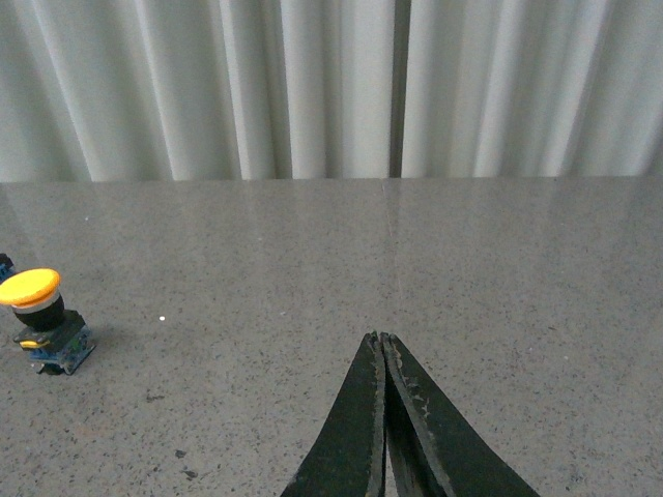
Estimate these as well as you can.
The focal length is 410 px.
The scene depth at pixel (420, 209) is 0.554 m.
In this image, pixel (91, 166) is behind the yellow button at (40, 322) by roughly 0.395 m.
The depth of pixel (322, 307) is 0.378 m.
Along the camera's viewing axis, pixel (445, 169) is 0.687 m out.
Taking depth into account, the yellow button at (40, 322) and pixel (515, 194) are 0.578 m apart.
